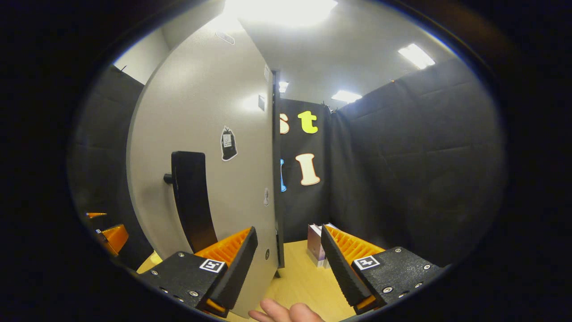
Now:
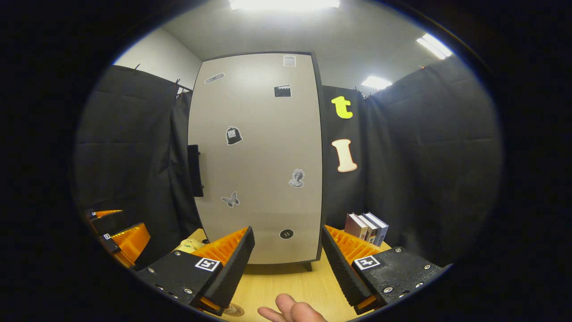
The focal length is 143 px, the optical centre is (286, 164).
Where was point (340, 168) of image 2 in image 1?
[303, 181]
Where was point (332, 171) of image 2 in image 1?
[295, 185]
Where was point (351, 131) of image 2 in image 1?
[315, 145]
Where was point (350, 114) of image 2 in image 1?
[315, 129]
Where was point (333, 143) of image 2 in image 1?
[297, 157]
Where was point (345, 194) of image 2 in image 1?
[307, 207]
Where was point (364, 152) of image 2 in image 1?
[327, 166]
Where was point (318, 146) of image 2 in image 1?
[271, 164]
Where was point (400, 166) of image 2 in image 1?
[362, 178]
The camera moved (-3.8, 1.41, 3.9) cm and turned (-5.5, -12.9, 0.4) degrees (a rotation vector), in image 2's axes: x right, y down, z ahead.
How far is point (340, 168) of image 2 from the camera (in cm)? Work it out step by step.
In image 1: (303, 181)
Lens distortion: small
Corrected for the turn = (303, 181) rotated by (5.5, 12.9, -0.4) degrees = (337, 167)
Disparity in x = 337 − 340 = -3 px, too small to triangulate
Depth by eye ≈ 112.0 cm
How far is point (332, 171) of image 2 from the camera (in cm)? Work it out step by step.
In image 1: (295, 185)
Lens distortion: small
Corrected for the turn = (295, 185) rotated by (5.5, 12.9, -0.4) degrees = (328, 171)
Disparity in x = 328 − 332 = -4 px, too small to triangulate
Depth by eye ≈ 110.6 cm
